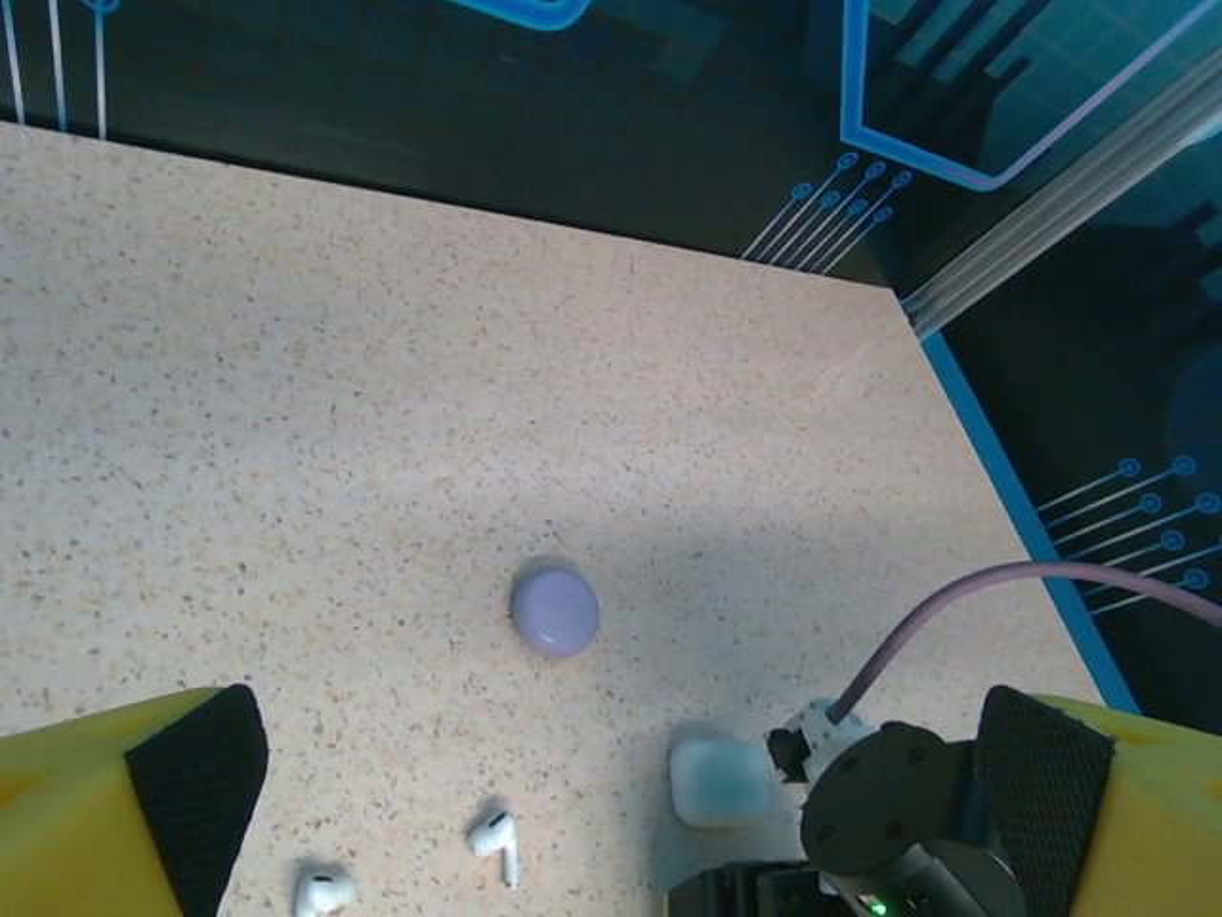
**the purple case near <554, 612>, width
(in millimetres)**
50 mm

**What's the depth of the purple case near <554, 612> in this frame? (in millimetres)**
400 mm

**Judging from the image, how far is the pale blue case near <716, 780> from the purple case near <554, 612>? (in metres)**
0.13 m

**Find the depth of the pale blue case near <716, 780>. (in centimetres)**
40 cm

